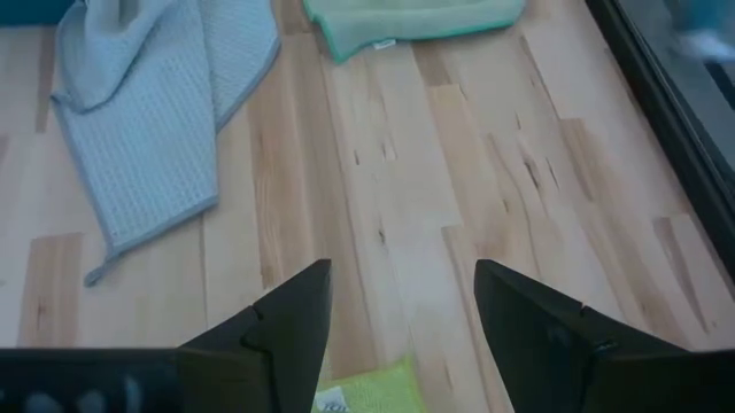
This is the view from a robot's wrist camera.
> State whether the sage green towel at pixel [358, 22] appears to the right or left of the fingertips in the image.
left
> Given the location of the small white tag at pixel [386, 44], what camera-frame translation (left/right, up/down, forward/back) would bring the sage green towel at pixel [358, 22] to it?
right: 29 mm / down: 16 mm / forward: 16 mm
